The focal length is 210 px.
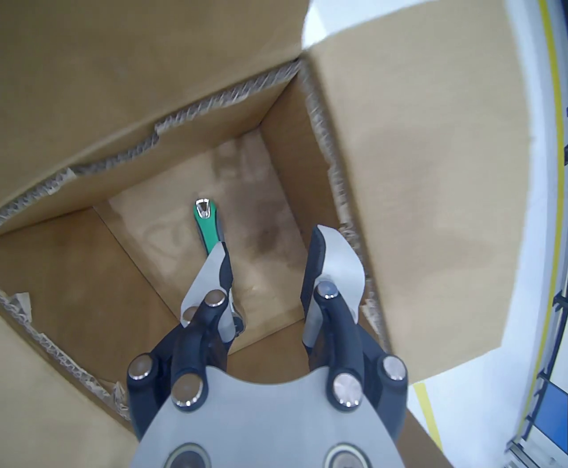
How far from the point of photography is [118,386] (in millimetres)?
173

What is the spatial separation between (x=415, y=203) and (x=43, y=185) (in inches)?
8.79

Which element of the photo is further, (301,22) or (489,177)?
(489,177)

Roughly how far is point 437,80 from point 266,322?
34.5 cm

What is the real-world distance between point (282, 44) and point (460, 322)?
253 millimetres

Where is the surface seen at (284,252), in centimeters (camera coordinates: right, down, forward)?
(0.9, 2.7, 31.2)

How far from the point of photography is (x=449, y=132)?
0.125 metres

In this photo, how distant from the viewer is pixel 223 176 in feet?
0.874

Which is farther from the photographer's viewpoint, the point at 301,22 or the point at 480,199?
the point at 480,199

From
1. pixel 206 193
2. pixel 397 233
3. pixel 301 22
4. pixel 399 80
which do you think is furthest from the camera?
pixel 206 193

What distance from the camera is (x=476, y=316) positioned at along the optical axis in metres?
0.185

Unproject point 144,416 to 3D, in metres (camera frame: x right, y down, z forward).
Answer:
(-0.041, 0.055, 0.063)

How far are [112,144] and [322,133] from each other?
120mm

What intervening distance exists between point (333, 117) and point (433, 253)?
4.87 inches

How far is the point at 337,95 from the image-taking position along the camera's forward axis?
11.6 cm

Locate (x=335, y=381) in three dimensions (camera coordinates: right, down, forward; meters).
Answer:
(0.016, 0.041, 0.059)

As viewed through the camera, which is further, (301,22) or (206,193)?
(206,193)

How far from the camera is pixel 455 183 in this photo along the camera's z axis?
13.8 centimetres

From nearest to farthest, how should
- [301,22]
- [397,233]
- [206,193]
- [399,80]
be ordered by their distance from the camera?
[301,22], [399,80], [397,233], [206,193]

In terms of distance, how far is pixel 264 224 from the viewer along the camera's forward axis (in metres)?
0.293

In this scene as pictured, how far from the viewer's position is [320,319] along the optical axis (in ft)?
0.288

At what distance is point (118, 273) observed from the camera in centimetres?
23.9

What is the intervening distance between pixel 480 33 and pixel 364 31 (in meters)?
0.073
